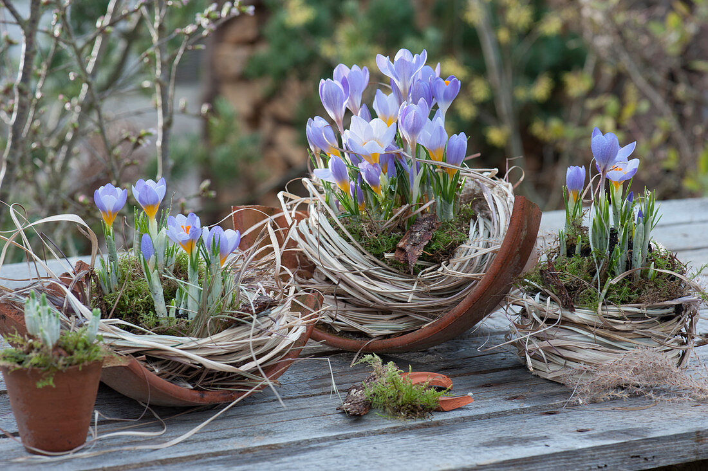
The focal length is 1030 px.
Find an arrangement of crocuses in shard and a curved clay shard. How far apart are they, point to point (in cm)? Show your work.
Arrangement of crocuses in shard: at (389, 139), depth ~ 82.4 cm
Curved clay shard: at (429, 378), depth ~ 80.8 cm
Gap in the image plane ~ 19.2 cm
Depth gap = 82.4 - 80.8 = 1.6 cm
Straight-line distance = sqrt(gap in the image plane**2 + depth gap**2) = sqrt(19.2**2 + 1.6**2) = 19.3 cm
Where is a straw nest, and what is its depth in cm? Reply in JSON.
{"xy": [383, 286], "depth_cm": 86.6}
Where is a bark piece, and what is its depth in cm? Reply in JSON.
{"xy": [416, 239], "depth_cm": 86.1}
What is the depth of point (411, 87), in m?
0.870
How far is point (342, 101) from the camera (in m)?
0.872
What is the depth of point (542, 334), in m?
0.831
